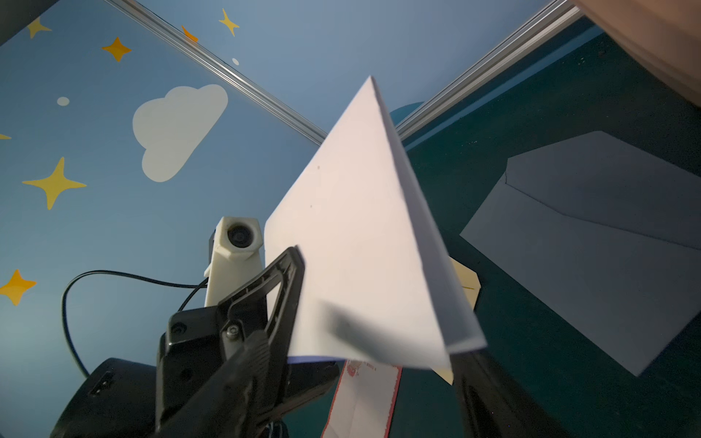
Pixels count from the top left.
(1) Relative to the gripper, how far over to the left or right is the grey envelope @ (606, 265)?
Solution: Right by 0.221m
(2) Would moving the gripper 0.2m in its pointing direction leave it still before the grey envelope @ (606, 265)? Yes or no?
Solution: No
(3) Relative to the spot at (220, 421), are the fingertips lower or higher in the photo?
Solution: Higher
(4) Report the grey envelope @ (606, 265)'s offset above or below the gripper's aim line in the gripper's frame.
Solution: Down by 0.051m
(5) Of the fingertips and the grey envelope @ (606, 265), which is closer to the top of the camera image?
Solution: The grey envelope @ (606, 265)
